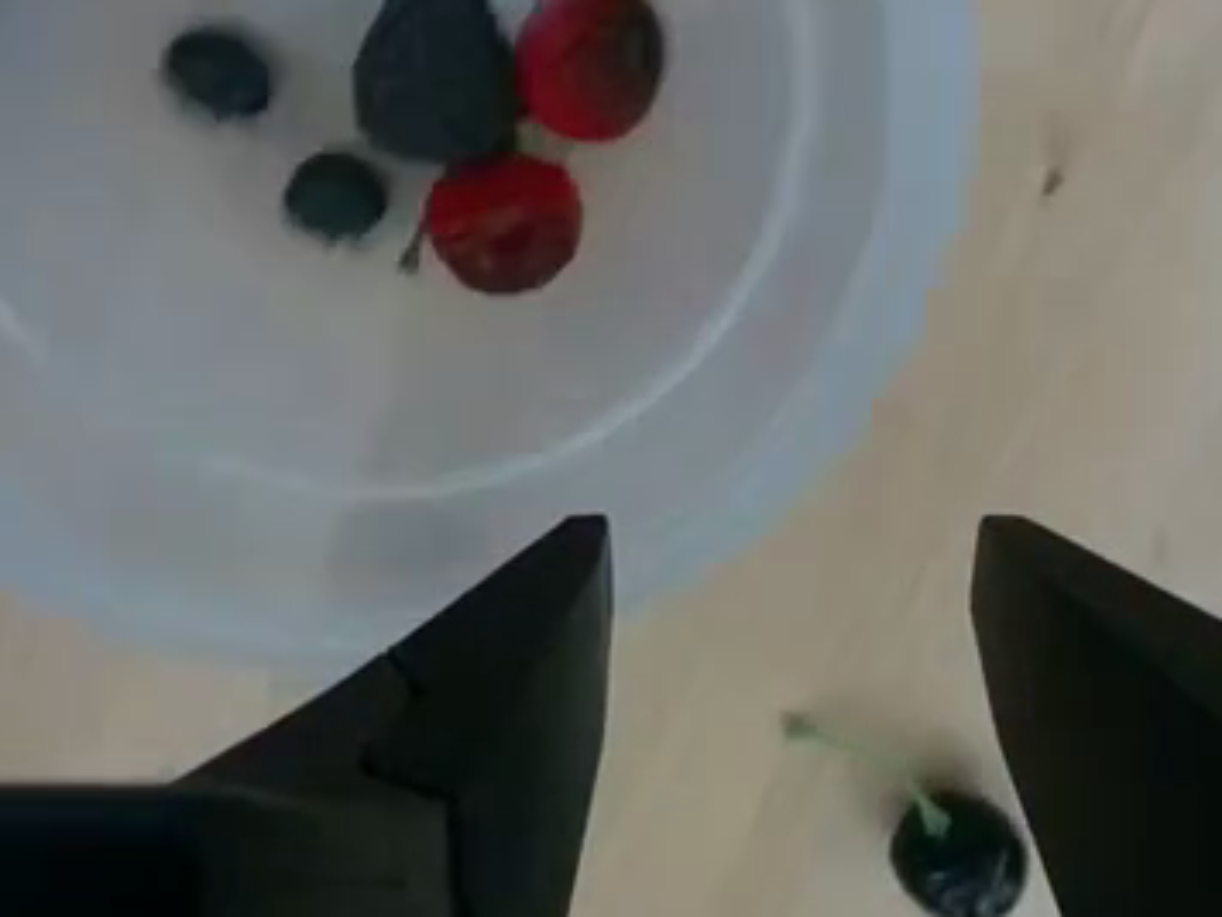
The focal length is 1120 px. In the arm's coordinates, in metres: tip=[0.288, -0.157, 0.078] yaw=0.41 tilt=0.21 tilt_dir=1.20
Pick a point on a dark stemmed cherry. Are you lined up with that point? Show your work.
Dark stemmed cherry: at (959, 856)
Where the gripper would land: (651, 383)
Error right in the image ≈ 0.058 m
Error up in the image ≈ -0.093 m
Image right, in the arm's axes = (cos(yaw), sin(yaw)) = (cos(0.41), sin(0.41)) = (0.917, 0.399)
Image up, in the arm's axes = (-sin(yaw), cos(yaw)) = (-0.399, 0.917)
Move = error right * image right + error up * image up = 0.058 * (0.917, 0.399) + (-0.093) * (-0.399, 0.917) = (0.090, -0.062) m
Goal = tip + move = (0.288, -0.157) + (0.090, -0.062) = (0.378, -0.219) m
Distance to move = sqrt(0.090^2 + (-0.062)^2) = 0.109 m
Lined up (within 0.02 m)? 0.109 >= 0.02, so no
